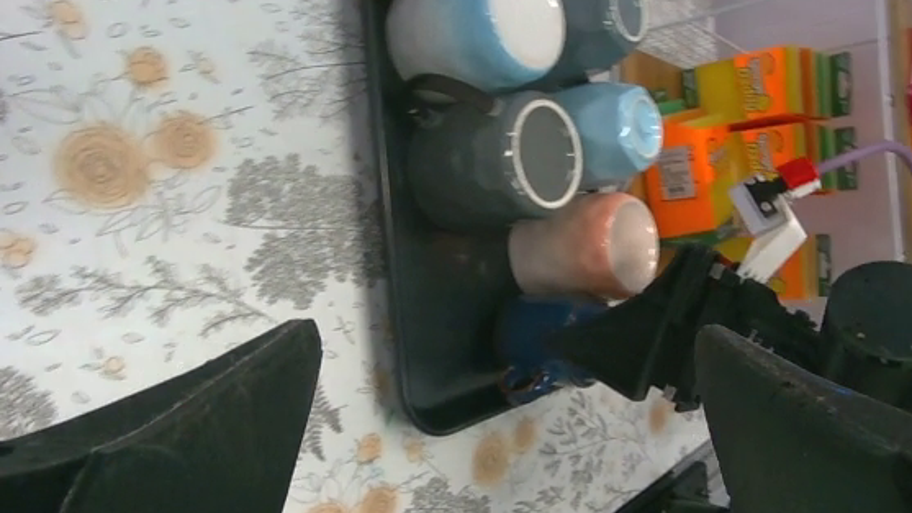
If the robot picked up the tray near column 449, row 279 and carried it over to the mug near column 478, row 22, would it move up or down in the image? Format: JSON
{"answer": "up"}

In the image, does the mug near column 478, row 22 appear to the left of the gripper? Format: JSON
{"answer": true}

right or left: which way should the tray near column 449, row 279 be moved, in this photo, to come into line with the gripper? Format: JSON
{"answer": "right"}

